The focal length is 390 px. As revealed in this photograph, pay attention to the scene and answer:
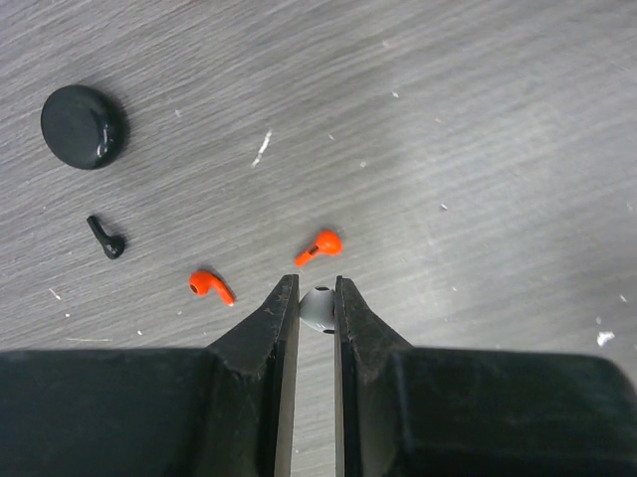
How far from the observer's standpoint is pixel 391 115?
0.725ft

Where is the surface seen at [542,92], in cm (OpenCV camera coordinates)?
(12.1, -8.0, 20.9)

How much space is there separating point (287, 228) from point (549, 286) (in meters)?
0.164

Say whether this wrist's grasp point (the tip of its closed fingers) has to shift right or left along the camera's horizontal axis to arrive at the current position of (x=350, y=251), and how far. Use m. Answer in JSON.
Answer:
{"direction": "right", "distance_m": 0.022}

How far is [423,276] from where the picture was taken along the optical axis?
0.797 feet

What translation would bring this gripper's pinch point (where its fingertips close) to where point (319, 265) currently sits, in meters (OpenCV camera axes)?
(0.003, 0.000, 0.099)

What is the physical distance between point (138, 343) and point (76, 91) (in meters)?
0.170

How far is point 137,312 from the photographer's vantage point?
0.273 m

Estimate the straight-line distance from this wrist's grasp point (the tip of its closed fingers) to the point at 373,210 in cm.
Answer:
10.0

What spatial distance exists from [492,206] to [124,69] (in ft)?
0.763

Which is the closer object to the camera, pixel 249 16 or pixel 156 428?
pixel 156 428

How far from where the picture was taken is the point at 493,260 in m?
0.235

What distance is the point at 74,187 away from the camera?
0.254m

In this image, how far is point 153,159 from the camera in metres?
0.243

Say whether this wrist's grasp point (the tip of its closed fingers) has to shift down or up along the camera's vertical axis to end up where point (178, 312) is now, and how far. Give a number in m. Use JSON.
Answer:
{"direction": "down", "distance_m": 0.033}

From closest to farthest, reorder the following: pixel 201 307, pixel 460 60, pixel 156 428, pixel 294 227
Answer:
1. pixel 156 428
2. pixel 460 60
3. pixel 294 227
4. pixel 201 307

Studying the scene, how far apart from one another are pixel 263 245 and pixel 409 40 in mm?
146

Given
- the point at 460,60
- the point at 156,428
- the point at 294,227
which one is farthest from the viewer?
the point at 294,227

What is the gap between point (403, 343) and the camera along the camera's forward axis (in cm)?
8.6

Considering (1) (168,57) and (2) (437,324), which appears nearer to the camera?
(1) (168,57)

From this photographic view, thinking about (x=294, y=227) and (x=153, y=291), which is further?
(x=153, y=291)

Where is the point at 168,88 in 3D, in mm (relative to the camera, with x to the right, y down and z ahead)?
(-90, -90, 231)

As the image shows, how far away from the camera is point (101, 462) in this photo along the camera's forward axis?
29 mm

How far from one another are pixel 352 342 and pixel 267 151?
6.78 inches

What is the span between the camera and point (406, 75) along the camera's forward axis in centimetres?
21.5

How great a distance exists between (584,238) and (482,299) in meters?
0.068

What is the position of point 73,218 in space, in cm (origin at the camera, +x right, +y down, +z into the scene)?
(-16.5, -1.5, 26.0)
